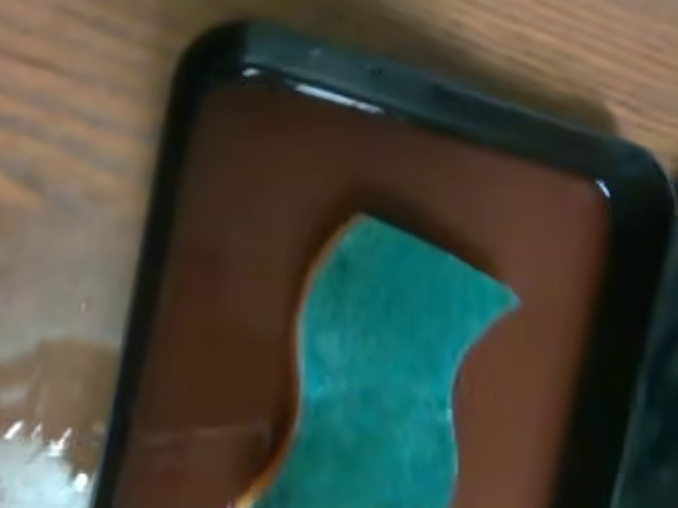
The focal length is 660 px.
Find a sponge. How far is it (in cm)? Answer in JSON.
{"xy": [380, 422], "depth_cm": 23.5}
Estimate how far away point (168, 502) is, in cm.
23.4
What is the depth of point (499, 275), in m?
0.266
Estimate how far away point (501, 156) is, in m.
0.261
